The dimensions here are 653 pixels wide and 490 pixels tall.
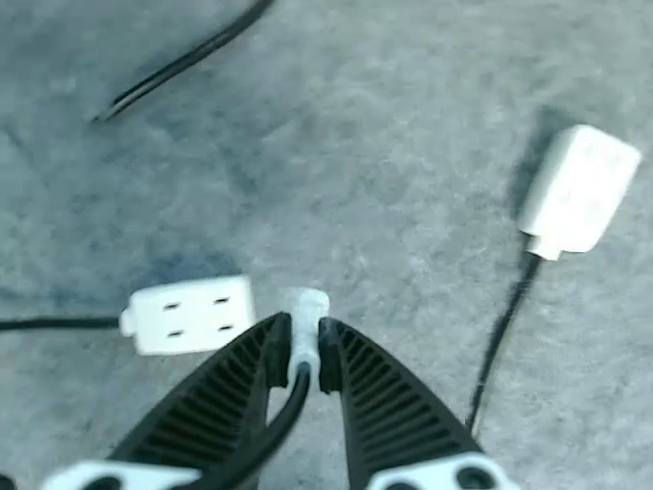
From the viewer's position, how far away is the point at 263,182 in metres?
0.211

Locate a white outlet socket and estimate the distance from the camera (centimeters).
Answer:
(189,313), 19.6 centimeters

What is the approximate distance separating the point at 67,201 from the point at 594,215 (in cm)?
23.2

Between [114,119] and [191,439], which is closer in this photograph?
[191,439]

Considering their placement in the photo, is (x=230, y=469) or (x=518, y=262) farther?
(x=518, y=262)

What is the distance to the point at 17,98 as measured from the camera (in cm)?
21.2

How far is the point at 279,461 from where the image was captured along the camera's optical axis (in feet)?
0.706

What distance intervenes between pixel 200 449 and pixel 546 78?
0.205 metres

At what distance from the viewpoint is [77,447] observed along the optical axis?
20.9cm

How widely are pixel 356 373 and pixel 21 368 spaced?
0.185 m

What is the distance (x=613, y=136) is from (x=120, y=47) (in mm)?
227

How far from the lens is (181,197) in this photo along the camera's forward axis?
212 mm

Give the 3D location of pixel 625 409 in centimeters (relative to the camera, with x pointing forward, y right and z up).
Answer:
(21.2, 13.2, -7.6)

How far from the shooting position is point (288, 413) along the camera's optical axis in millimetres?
100

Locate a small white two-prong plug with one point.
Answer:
(304, 304)

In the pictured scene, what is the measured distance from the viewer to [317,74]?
0.209 meters

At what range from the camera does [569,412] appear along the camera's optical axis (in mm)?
213

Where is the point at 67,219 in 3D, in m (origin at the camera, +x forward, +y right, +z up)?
(0.213, -0.125, 0.012)

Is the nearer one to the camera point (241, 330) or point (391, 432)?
point (391, 432)
